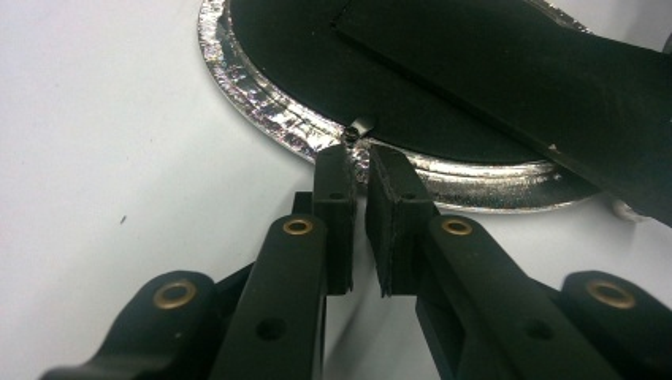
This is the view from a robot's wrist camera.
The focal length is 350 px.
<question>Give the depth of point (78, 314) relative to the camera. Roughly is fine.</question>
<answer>10 centimeters</answer>
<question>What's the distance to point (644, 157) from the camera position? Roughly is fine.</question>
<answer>11 centimeters</answer>
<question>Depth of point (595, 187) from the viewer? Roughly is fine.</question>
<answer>11 centimeters</answer>
